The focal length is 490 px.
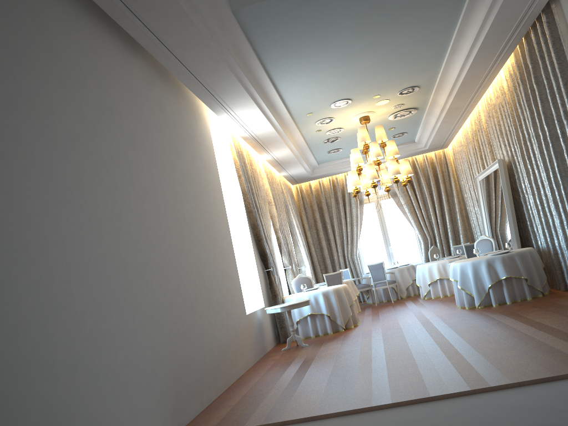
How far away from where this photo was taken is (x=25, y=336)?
3.01 m

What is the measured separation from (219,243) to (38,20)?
13.4ft

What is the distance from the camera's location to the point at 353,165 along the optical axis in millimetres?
10580

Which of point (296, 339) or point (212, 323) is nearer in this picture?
point (212, 323)

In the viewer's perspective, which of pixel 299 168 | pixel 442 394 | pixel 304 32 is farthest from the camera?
pixel 299 168

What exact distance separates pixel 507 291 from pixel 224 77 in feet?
19.2

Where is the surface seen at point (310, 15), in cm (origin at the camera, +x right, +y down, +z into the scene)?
(33, -245, 612)

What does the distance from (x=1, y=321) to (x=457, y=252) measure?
36.1ft

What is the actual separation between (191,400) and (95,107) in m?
3.10

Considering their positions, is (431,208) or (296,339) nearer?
(296,339)

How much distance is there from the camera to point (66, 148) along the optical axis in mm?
3931

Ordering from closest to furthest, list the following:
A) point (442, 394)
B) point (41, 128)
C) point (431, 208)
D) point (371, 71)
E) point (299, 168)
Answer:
point (41, 128), point (442, 394), point (371, 71), point (299, 168), point (431, 208)

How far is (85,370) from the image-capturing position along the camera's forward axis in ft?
11.5

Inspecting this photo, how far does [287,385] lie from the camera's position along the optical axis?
5.71 m

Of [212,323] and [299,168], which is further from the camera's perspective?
[299,168]

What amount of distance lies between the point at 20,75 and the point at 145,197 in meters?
1.87

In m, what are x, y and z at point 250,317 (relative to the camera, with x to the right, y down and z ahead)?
(-0.56, 1.73, 8.14)

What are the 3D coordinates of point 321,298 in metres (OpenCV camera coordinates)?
(0.73, 1.63, 9.44)

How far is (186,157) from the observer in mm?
6781

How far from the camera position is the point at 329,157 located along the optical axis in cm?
1423

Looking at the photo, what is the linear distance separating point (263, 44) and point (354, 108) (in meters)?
3.97

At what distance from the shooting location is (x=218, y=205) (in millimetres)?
7818

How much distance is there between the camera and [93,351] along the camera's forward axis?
12.0 ft
